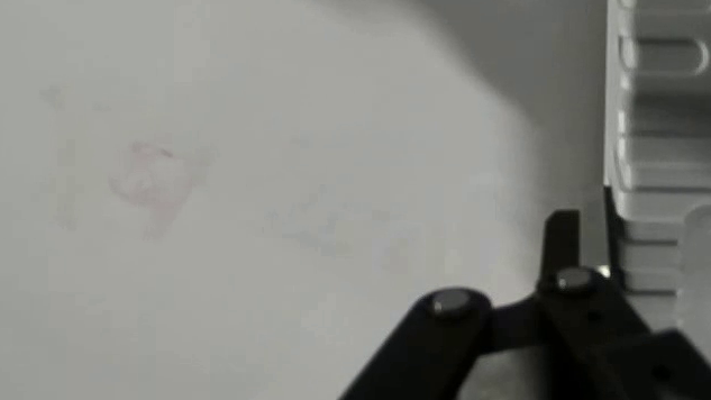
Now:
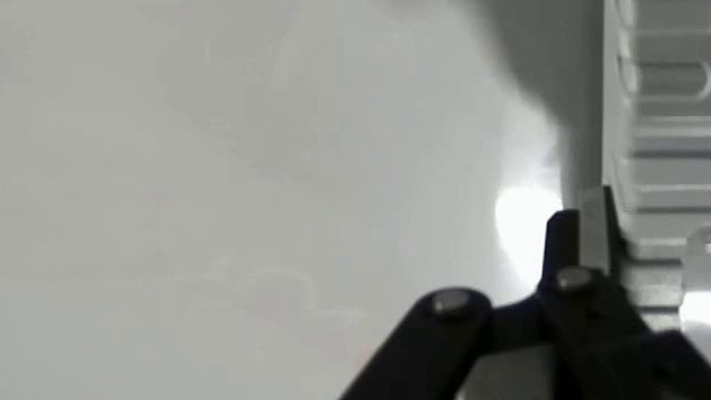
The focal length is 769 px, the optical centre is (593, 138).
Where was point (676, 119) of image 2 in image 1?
moved
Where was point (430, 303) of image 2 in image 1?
on the gripper
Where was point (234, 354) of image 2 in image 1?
out of view
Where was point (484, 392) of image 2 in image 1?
on the gripper
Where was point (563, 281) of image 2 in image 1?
on the gripper
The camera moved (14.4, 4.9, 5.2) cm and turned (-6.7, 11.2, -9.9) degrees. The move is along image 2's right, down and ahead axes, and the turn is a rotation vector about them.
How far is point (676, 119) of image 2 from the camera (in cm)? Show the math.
Match in image 1: it moved, so can't triangulate
Depth by eye: about 13.7 cm
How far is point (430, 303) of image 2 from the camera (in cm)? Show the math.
Match in image 1: it moves with the camera, so can't triangulate
Depth by eye: about 11.8 cm
